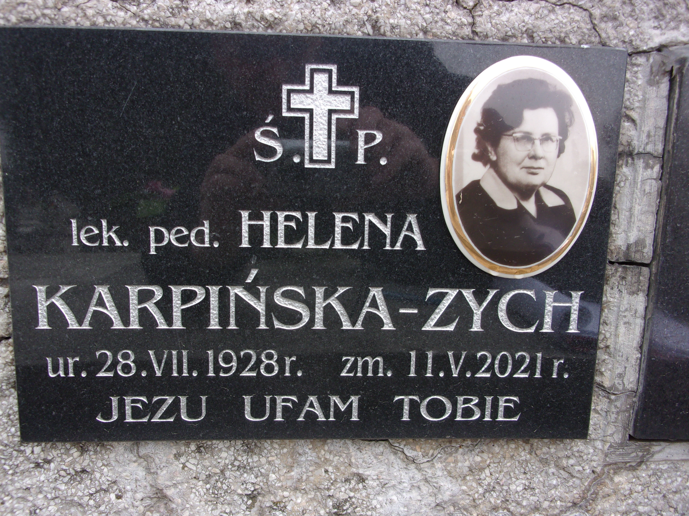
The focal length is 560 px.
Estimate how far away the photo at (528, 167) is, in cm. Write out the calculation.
Edge pixels: (519, 56), (519, 278)
Physical size ≈ 11.3 cm
Size in pixels = 278 − 56 = 222 px
Depth = focal length × physical size / size in pixels = 560 × 11.3 / 222 = 28.5 cm
